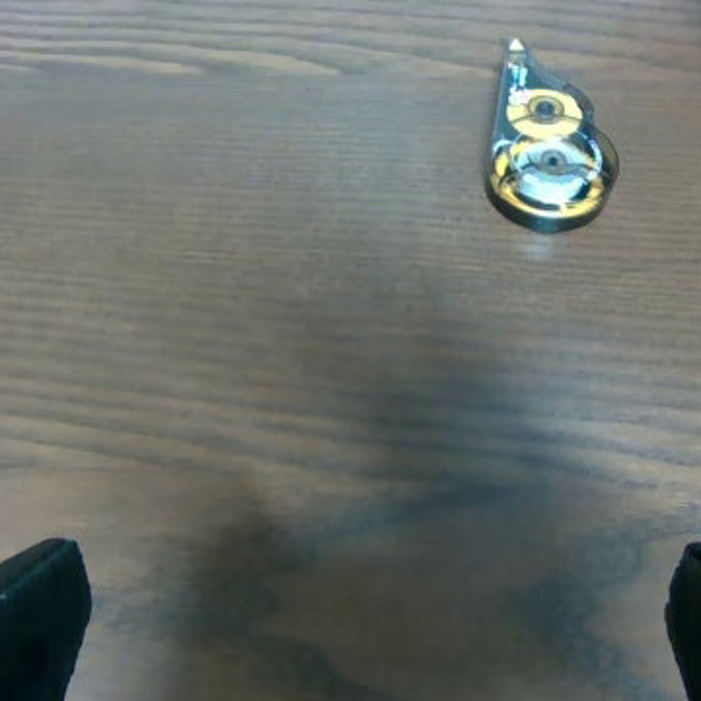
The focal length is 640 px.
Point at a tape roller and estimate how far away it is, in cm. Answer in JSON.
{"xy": [552, 174], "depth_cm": 22.7}
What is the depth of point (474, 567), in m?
0.174
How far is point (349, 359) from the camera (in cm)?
20.6
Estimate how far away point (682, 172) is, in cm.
24.3
